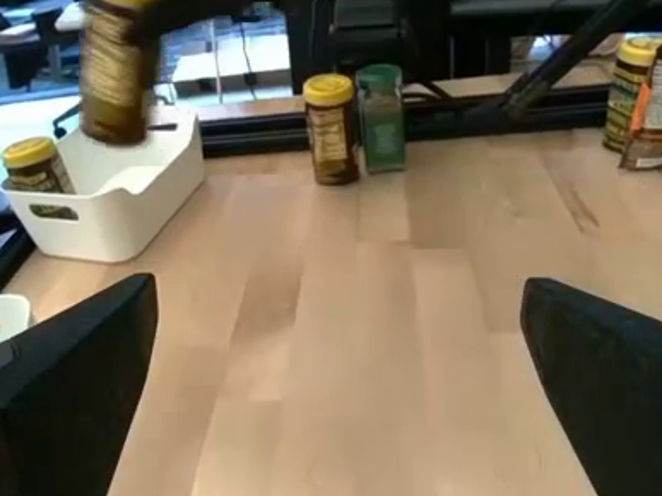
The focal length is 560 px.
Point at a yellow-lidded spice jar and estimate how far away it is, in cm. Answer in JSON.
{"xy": [120, 64], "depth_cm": 34.4}
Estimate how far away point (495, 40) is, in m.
0.88
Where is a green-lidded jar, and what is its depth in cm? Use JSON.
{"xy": [378, 79], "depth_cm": 55.3}
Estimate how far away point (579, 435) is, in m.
0.09
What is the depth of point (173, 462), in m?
0.34
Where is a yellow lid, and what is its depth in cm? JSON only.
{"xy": [329, 88], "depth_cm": 54.2}
